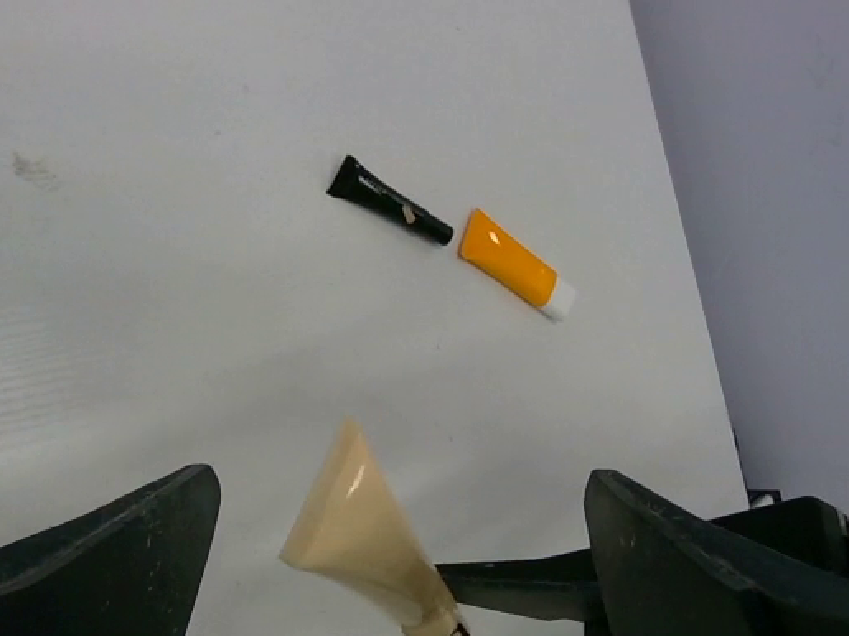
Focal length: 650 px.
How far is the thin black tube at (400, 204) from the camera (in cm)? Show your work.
True size ≈ 9.3 cm
Edges: (337, 173), (452, 231)
Apparent size = √((452 − 337)² + (231 − 173)²) = 129 px
Distance from the camera = focal length × true size / apparent size = 650 × 9.3 / 129 = 46.9 cm
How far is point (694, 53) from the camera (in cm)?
69.6
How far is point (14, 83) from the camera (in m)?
0.320
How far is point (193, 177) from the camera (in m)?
0.373
